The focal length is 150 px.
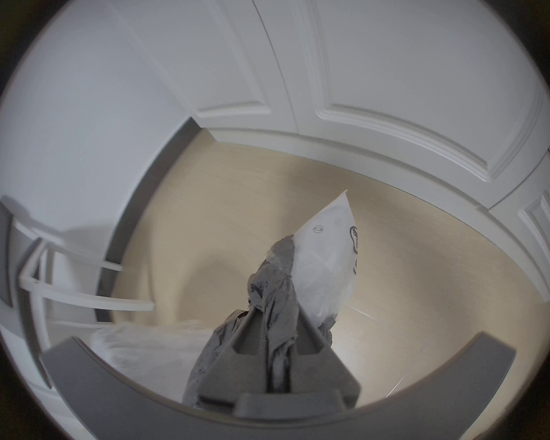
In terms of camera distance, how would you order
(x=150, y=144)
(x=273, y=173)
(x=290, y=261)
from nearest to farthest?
(x=290, y=261) → (x=273, y=173) → (x=150, y=144)

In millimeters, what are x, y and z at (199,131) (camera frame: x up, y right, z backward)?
(458, -386, -637)

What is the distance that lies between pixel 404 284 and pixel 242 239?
0.345 m

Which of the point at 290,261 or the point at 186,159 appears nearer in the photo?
the point at 290,261

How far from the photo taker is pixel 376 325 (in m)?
0.194

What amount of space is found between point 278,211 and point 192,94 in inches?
15.74

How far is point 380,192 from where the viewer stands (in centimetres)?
27.2

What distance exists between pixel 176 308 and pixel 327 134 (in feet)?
1.803

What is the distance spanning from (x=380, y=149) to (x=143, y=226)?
2.764 feet

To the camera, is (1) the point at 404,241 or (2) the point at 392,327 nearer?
(2) the point at 392,327

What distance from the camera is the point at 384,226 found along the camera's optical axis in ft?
0.817

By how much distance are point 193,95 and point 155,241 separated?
49.7cm

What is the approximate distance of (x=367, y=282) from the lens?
0.745 feet

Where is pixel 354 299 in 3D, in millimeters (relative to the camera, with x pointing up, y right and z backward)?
(-139, 141, -225)

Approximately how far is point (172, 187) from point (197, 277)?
0.410 metres

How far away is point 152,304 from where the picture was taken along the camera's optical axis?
1.136ft

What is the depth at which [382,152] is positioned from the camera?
0.199 meters

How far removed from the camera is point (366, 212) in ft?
0.887

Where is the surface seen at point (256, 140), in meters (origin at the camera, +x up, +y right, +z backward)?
(0.238, -0.054, -0.401)

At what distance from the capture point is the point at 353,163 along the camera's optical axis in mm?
282

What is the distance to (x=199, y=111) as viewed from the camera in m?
0.364

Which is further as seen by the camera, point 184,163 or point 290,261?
point 184,163

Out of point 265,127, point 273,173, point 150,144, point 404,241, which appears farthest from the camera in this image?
point 150,144
